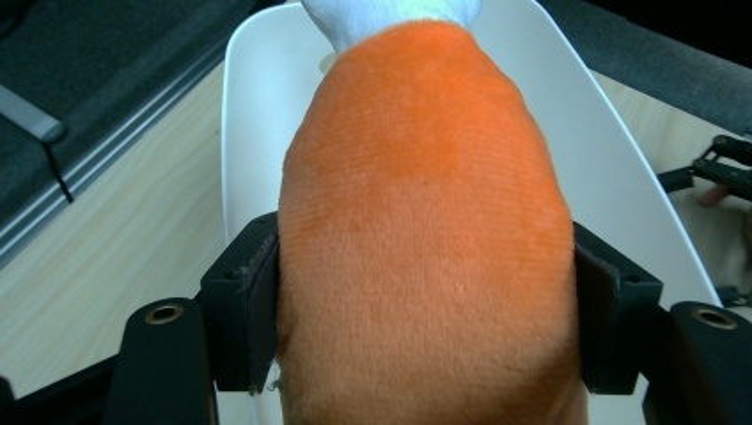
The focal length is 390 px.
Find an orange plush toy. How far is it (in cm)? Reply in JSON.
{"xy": [423, 231], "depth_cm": 6.7}
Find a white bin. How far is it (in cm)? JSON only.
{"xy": [611, 167], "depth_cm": 19.7}
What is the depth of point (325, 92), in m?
0.079
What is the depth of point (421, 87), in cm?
7.1
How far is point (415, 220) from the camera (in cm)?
6.7
